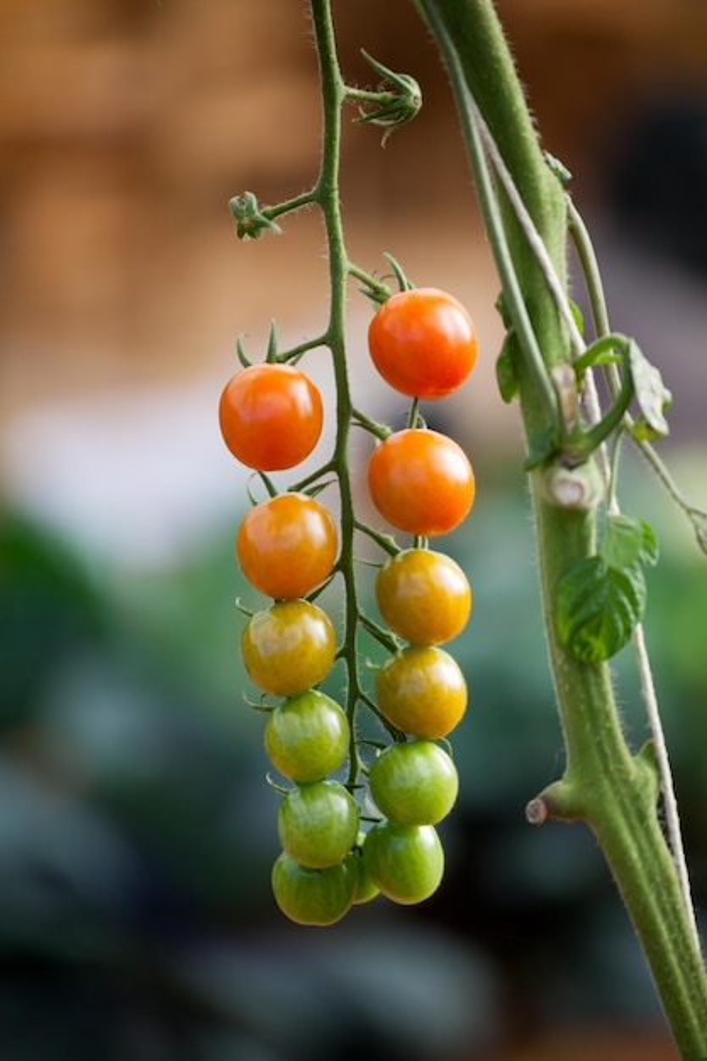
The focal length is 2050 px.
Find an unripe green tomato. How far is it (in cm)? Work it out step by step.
Pixel: (289, 648)
Opposite edges: (256, 683), (321, 609)
Span in pixels = √((321 - 256)² + (683 - 609)²) = 98 px
Actual span ≈ 2.5 cm
Distance from the camera = focal length × actual span / span in pixels = 2050 × 2.5 / 98 = 52.3 cm
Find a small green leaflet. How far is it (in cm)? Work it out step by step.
Pixel: (606, 592)
Opposite edges: (575, 658), (640, 519)
Span in pixels = √((640 - 575)² + (658 - 519)²) = 153 px
Actual span ≈ 3.8 cm
Distance from the camera = focal length × actual span / span in pixels = 2050 × 3.8 / 153 = 50.9 cm
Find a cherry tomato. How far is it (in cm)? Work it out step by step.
Pixel: (423, 343)
Opposite edges: (394, 295), (451, 392)
Span in pixels = √((451 - 394)² + (392 - 295)²) = 113 px
Actual span ≈ 2.8 cm
Distance from the camera = focal length × actual span / span in pixels = 2050 × 2.8 / 113 = 50.8 cm
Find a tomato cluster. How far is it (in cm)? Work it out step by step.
Pixel: (412, 629)
Opposite edges: (336, 919), (397, 294)
Span in pixels = √((397 - 336)² + (919 - 294)²) = 628 px
Actual span ≈ 16.0 cm
Distance from the camera = focal length × actual span / span in pixels = 2050 × 16.0 / 628 = 52.2 cm
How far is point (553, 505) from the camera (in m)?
0.508
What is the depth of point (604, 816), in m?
0.527
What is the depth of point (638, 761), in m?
0.533
